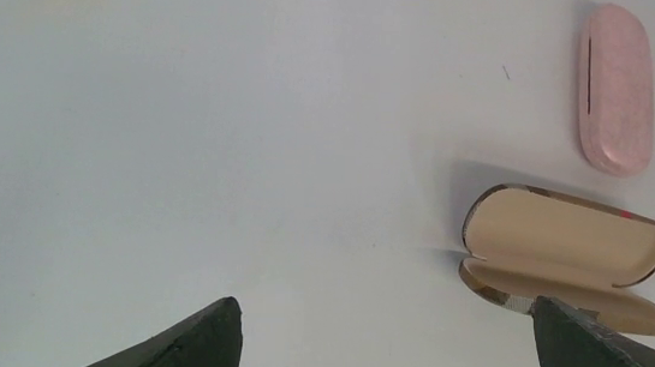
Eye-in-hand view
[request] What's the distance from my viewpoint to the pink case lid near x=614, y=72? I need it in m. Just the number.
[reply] 0.420
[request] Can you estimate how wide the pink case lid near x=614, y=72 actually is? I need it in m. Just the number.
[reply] 0.060
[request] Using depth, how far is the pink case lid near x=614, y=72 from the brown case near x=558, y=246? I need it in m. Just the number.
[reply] 0.163
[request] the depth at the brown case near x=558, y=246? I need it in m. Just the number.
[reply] 0.371
